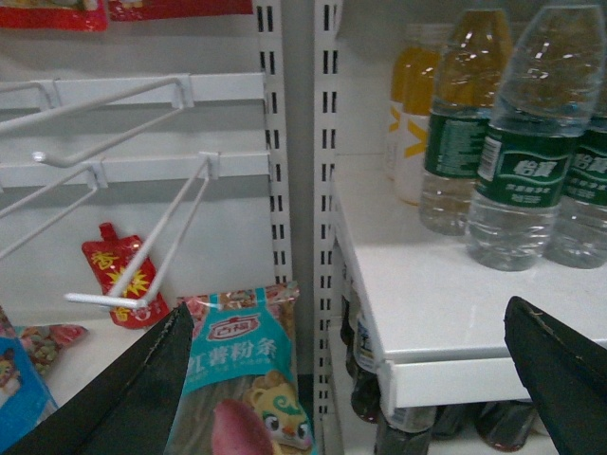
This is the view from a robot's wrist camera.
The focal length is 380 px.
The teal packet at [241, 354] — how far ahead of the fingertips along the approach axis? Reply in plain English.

Only counting the approach direction, the teal packet at [241, 354] is forward of the fingertip plane by 27.2 centimeters.

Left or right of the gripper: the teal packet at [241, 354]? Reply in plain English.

To reach the teal packet at [241, 354], the hand has to go left.

